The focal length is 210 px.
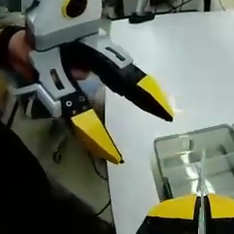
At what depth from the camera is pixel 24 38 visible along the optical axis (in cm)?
20.7

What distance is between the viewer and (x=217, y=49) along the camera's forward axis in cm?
50.3

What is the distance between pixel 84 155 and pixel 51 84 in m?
1.16

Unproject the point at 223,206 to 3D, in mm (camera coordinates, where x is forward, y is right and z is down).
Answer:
(85, 49, 46)

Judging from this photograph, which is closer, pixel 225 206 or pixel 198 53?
pixel 225 206

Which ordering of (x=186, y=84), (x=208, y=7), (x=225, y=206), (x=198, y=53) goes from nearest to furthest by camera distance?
(x=225, y=206) < (x=186, y=84) < (x=198, y=53) < (x=208, y=7)

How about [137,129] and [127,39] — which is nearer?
[137,129]

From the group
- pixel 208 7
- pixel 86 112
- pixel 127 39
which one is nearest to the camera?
pixel 86 112

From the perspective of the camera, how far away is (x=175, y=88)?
1.380 feet

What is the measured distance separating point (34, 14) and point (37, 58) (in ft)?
0.13

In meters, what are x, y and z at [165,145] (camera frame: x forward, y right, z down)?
(0.290, 0.069, 0.043)

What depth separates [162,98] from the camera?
7.44 inches

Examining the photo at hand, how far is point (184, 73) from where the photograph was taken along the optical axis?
1.486 ft

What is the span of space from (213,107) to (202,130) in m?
0.11

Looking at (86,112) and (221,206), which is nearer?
(221,206)

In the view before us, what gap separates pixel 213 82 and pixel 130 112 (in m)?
0.19

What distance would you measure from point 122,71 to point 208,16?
2.312 feet

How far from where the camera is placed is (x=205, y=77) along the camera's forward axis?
1.410ft

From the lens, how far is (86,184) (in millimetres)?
1150

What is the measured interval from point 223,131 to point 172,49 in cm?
34.1

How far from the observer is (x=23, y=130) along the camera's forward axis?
5.088 ft

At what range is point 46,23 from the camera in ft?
0.54

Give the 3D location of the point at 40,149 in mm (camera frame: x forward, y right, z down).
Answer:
(1382, -562, 230)
